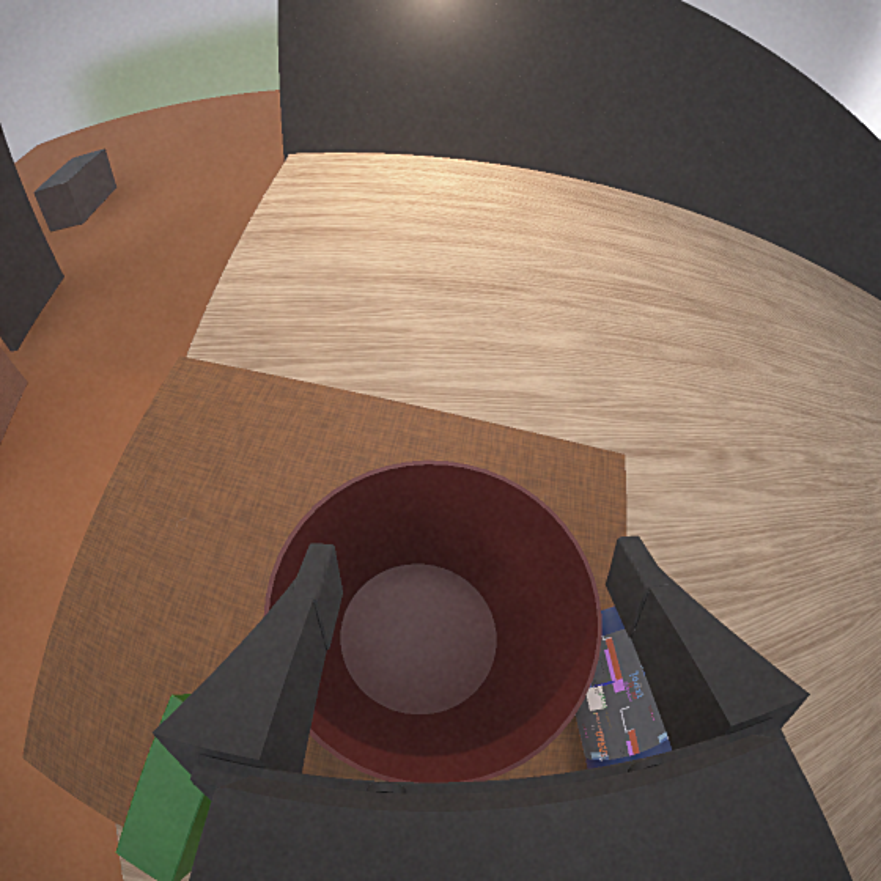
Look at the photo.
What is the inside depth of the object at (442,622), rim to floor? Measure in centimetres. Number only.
11

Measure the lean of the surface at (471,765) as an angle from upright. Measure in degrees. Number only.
4

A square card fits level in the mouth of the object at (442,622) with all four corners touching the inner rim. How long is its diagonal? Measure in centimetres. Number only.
14

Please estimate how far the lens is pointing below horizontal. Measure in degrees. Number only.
58

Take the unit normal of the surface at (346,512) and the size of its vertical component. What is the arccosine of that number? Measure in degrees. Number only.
85

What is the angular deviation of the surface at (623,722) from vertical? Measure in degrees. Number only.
61

